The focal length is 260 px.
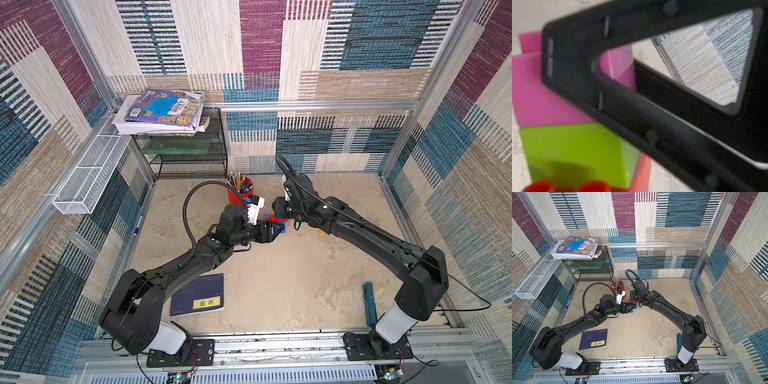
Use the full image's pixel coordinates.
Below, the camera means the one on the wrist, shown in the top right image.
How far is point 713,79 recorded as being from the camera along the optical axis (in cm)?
64.9

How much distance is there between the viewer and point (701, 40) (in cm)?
64.5

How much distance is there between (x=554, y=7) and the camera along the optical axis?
1.417 ft

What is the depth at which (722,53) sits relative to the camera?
62.9cm

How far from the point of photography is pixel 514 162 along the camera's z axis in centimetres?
26.5

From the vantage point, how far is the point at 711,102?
0.336 ft
